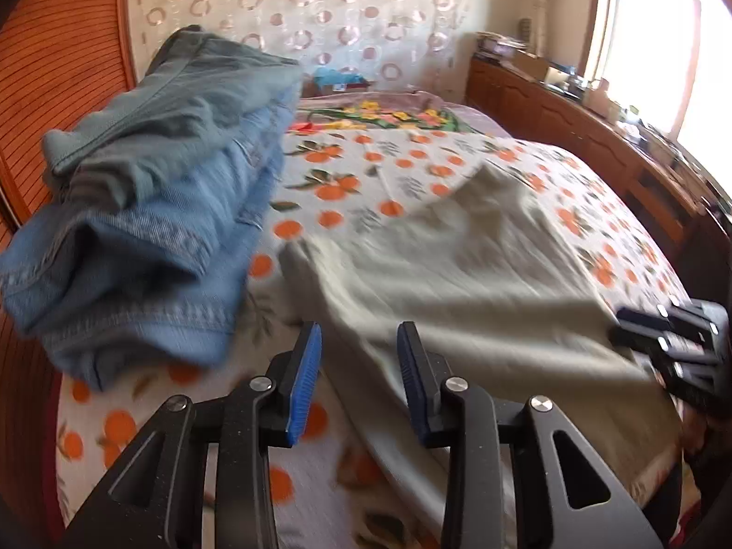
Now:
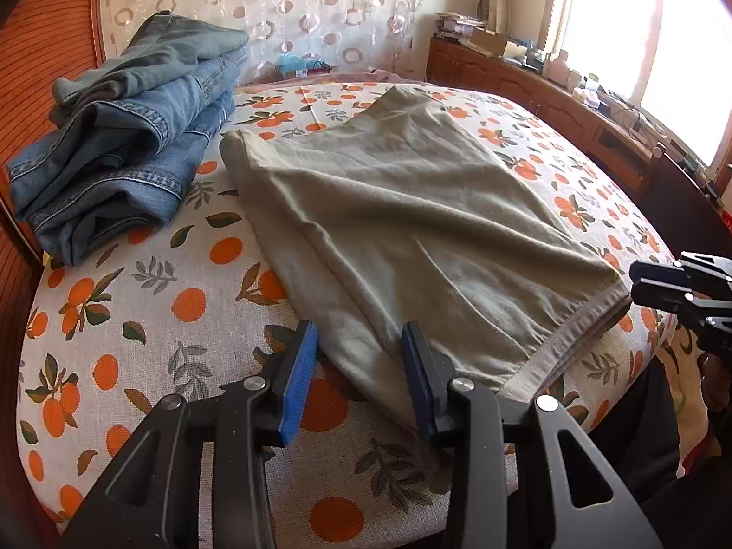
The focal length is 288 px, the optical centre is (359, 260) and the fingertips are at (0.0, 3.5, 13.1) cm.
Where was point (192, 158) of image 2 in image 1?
[242, 266]
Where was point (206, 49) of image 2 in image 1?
[254, 98]
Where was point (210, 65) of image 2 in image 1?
[259, 120]
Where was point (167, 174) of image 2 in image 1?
[213, 302]
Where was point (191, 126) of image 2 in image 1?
[237, 213]
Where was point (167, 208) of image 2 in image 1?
[217, 350]
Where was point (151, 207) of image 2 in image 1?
[196, 356]
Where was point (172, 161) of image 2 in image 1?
[217, 280]
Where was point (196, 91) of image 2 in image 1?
[242, 169]
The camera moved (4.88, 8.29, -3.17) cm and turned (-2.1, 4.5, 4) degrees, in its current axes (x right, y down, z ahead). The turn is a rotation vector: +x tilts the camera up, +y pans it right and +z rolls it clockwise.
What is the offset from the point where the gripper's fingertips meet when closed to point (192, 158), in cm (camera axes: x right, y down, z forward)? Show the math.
In image 1: (242, 266)
Lens distortion: too large to triangulate
Depth by eye ≈ 18.6 cm
Right of the camera ≈ -13.0 cm
Down from the camera ≈ -8.0 cm
Offset = (right, down, depth) − fingertips = (-13.0, -8.0, 18.6) − (0.0, 3.5, 13.1) = (-13.0, -11.5, 5.5) cm
Between the fingers? no
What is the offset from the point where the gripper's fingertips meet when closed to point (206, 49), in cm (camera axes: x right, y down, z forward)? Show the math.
In image 1: (254, 98)
Lens distortion: too large to triangulate
Depth by eye ≈ 16.9 cm
Right of the camera ≈ -13.0 cm
Down from the camera ≈ -18.1 cm
Offset = (right, down, depth) − fingertips = (-13.0, -18.1, 16.9) − (0.0, 3.5, 13.1) = (-13.0, -21.6, 3.8) cm
Between the fingers? no
